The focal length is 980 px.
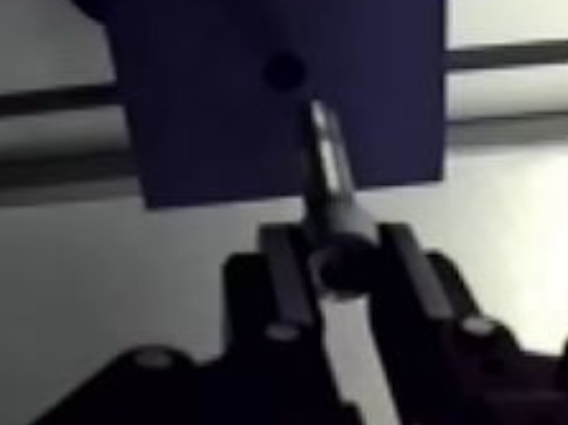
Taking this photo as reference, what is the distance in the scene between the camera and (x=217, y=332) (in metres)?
0.37

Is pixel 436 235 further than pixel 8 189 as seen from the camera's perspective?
Yes

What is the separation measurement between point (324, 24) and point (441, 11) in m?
0.03

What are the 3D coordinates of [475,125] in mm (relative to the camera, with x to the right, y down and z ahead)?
(63, -28, 319)

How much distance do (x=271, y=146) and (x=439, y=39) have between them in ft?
0.15

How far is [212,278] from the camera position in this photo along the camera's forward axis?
352mm

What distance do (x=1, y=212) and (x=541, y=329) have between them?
0.21 meters

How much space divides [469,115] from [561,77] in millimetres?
33

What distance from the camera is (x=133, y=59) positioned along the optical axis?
21.1 cm

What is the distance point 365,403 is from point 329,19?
0.24 m

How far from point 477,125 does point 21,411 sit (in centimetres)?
22.5

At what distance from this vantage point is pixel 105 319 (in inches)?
14.33

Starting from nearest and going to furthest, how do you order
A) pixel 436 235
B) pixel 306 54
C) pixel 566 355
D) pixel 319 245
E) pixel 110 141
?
pixel 566 355 < pixel 319 245 < pixel 306 54 < pixel 110 141 < pixel 436 235

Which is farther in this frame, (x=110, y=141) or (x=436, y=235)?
(x=436, y=235)

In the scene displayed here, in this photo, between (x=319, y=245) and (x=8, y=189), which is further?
(x=8, y=189)

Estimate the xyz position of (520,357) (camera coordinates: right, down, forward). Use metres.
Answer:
(0.034, 0.021, 0.135)

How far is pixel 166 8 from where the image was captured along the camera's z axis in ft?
0.67

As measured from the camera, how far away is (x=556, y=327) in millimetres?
378

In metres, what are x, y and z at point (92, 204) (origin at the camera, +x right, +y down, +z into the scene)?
(-0.064, -0.002, 0.322)

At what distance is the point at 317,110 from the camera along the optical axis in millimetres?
201

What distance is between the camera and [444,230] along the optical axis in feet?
1.12

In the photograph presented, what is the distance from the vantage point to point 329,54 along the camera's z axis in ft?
0.70

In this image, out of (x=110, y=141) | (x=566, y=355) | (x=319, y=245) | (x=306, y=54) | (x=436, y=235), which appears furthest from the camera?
(x=436, y=235)
